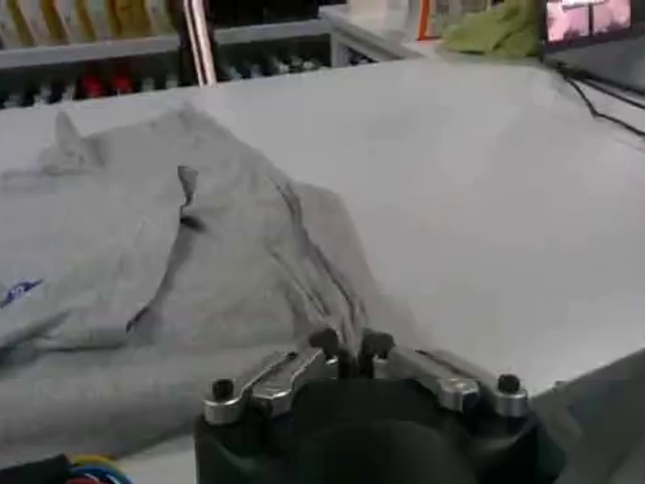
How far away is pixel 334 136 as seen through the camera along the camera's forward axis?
0.484 meters

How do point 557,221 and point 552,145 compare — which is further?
point 552,145

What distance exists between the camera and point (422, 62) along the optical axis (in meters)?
0.712

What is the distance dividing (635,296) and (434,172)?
7.76 inches

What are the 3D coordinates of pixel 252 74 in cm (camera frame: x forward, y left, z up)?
(143.7, 22.6, 54.6)

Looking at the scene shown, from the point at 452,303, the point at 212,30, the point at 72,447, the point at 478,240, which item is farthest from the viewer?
the point at 212,30

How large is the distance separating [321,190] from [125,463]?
25.0 centimetres

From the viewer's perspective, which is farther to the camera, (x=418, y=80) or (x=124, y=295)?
(x=418, y=80)

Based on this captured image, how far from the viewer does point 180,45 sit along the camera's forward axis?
123.3cm

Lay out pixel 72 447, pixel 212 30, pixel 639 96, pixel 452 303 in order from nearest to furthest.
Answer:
pixel 72 447 < pixel 452 303 < pixel 639 96 < pixel 212 30

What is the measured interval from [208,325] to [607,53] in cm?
76.8

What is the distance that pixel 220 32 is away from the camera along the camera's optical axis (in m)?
1.253

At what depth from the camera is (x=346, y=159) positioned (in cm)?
43.4

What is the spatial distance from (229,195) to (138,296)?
0.430 feet

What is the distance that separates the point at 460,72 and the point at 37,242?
1.953 feet

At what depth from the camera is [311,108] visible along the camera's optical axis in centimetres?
55.5

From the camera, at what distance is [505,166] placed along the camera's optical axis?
41.2 centimetres

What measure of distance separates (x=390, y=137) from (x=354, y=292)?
25.7cm

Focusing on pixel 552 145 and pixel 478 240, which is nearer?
pixel 478 240

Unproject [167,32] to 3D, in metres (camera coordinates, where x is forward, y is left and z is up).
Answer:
(1.244, 0.434, 0.588)

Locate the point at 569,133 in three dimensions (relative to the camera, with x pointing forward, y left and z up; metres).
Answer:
(0.468, -0.274, 0.120)

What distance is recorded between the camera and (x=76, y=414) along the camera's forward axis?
0.652ft

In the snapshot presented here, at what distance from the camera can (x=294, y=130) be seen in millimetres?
497
